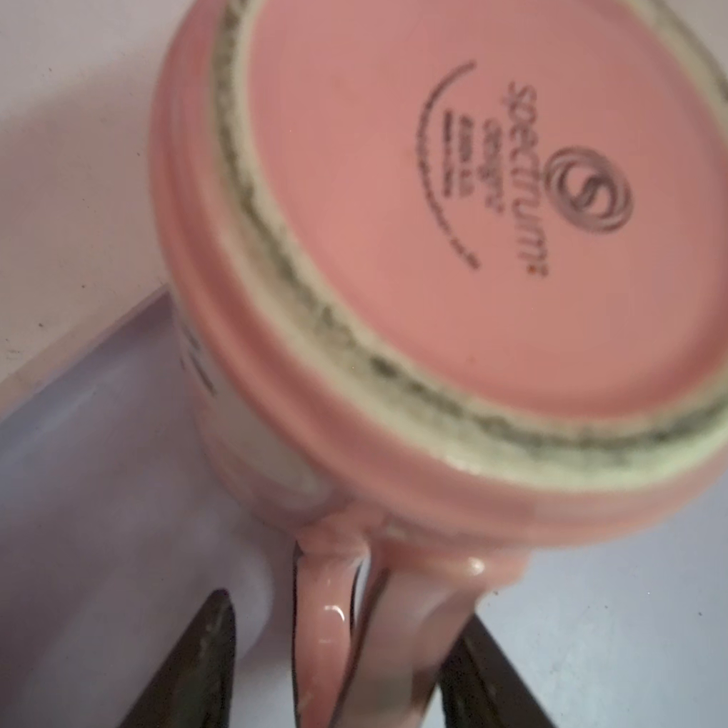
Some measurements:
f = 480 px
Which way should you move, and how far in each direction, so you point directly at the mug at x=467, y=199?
Shift 16 millimetres to the right and 77 millimetres up.
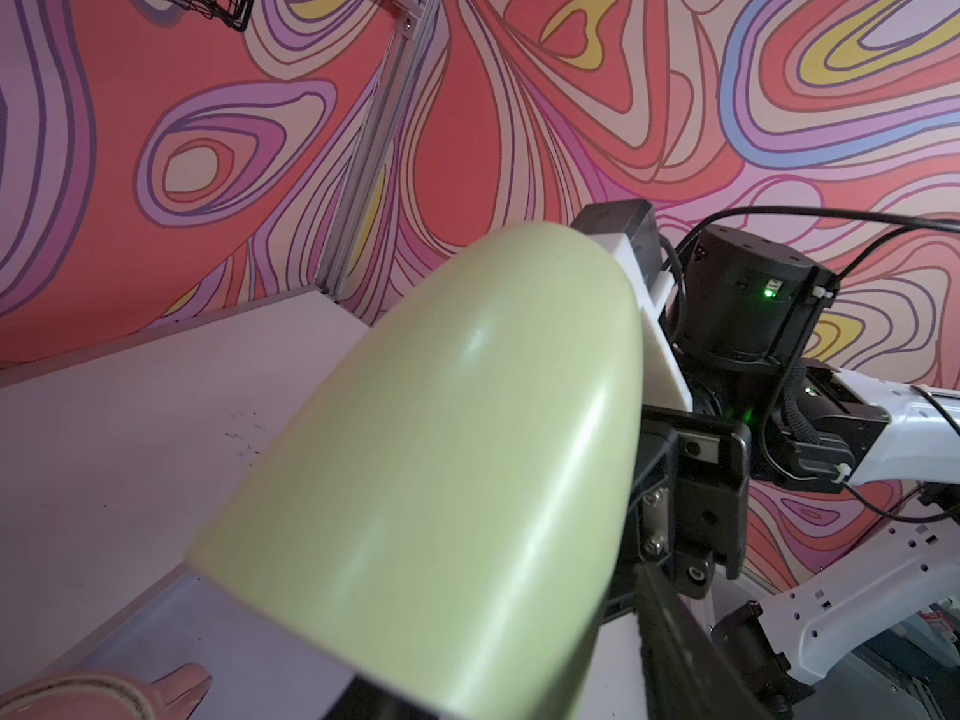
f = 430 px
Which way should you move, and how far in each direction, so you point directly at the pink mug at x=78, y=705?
Shift 209 millimetres to the left and 133 millimetres down.
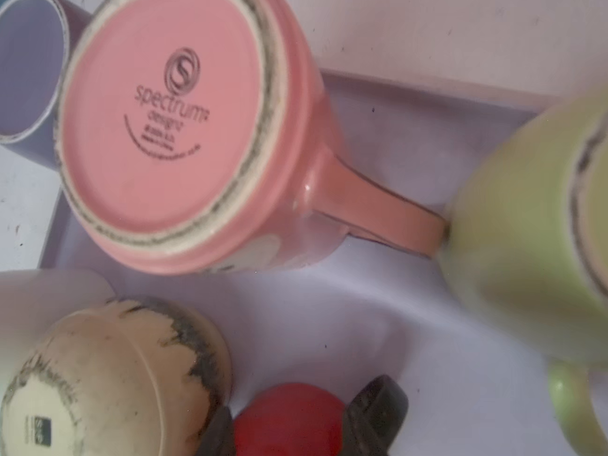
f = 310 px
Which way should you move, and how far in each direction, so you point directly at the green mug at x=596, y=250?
Shift 64 millimetres to the right and 58 millimetres up.
